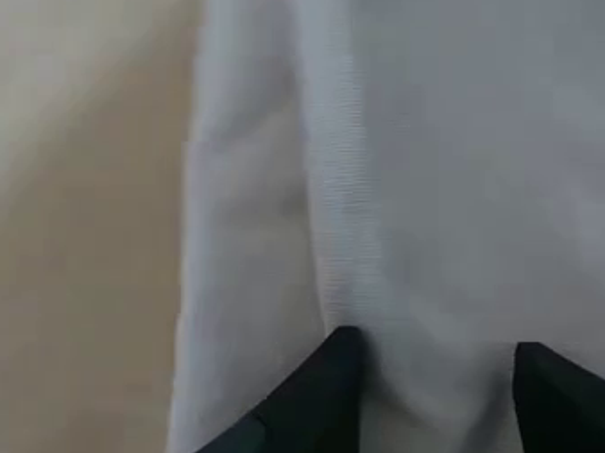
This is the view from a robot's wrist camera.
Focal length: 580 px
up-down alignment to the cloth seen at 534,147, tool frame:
up by 37 mm
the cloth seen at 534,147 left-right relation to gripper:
right
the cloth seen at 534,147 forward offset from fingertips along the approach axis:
25 mm
